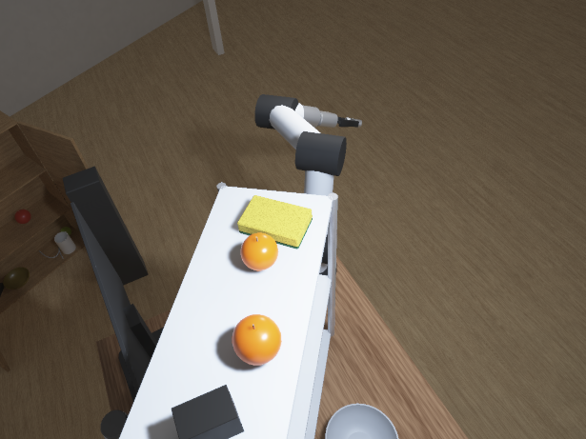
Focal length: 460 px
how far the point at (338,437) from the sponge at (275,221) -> 587 millimetres.
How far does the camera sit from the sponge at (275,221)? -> 773 millimetres.
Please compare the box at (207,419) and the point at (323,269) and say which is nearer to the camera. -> The box at (207,419).
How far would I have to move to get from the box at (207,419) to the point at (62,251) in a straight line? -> 2435 millimetres.
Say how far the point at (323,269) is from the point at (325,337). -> 197 millimetres.
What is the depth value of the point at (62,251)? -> 2622 millimetres.
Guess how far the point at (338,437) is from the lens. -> 1063 millimetres.
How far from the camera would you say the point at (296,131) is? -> 1170 millimetres.
